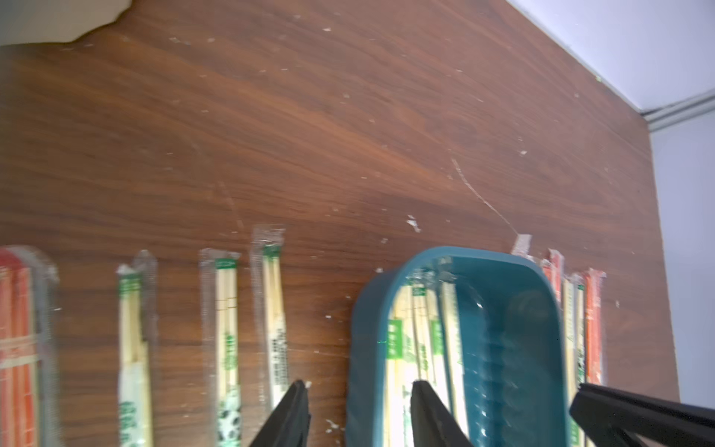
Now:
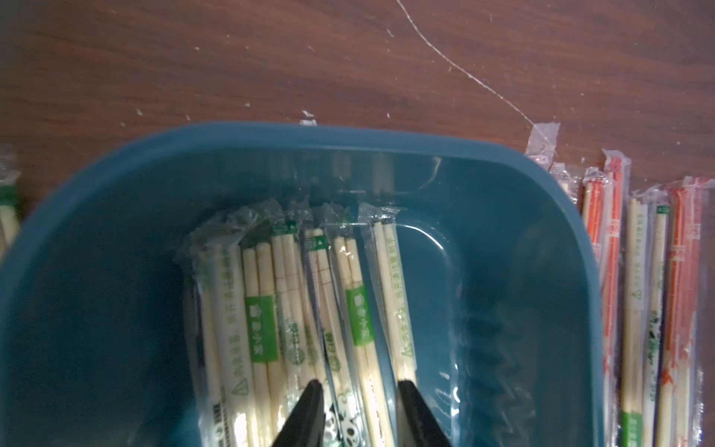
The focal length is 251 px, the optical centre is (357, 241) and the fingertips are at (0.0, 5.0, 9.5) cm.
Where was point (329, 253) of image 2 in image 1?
[425, 298]
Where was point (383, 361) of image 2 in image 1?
[447, 366]
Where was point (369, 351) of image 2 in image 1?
[441, 359]
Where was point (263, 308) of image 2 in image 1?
[397, 326]
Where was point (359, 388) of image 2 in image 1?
[436, 381]
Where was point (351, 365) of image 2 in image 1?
[433, 366]
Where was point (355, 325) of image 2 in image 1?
[434, 342]
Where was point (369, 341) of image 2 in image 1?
[441, 353]
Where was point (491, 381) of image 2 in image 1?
[499, 380]
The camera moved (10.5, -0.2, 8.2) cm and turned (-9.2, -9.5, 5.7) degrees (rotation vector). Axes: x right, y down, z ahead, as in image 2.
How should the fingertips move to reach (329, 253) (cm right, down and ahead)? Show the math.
In image 1: (425, 298)
Lens distortion: small
Corrected for the turn = (425, 298) rotated by (9.2, 9.5, -5.7) degrees = (474, 250)
Shift in x = 474 - 329 = 145 px
Pixels from centre = 474 - 357 = 117 px
Depth = (focal length · move right - pixels from centre · move ahead) / shift = (251 · 10.5 - 117 · 8.2) / 145 = (2635.5 - 959.4) / 145 = 1676.1 / 145 = 11.6 cm
Right of the camera = (x - centre x) · depth / focal length = (329 - 357) · 11.6 / 251 = -1.3 cm
Down from the camera = (y - centre y) · depth / focal length = (253 - 241) · 11.6 / 251 = 0.6 cm
Offset = (right, down, depth) - fingertips = (-1.3, 0.6, 11.6) - (0.0, 5.0, 9.5) = (-1.3, -4.4, 2.1) cm
Between the fingers? no
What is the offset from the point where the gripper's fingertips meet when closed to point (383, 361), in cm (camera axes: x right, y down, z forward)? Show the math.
In image 1: (447, 366)
Lens distortion: small
Corrected for the turn = (447, 366) rotated by (9.2, 9.5, -5.7) degrees = (500, 315)
Shift in x = 500 - 383 = 117 px
Pixels from centre = 500 - 357 = 143 px
Depth = (focal length · move right - pixels from centre · move ahead) / shift = (251 · 10.5 - 143 · 8.2) / 117 = (2635.5 - 1172.6) / 117 = 1462.9 / 117 = 12.5 cm
Right of the camera ≈ 1.3 cm
Down from the camera ≈ 5.6 cm
Offset = (right, down, depth) - fingertips = (1.3, 5.6, 12.5) - (0.0, 5.0, 9.5) = (1.3, 0.6, 3.0) cm
Between the fingers? no
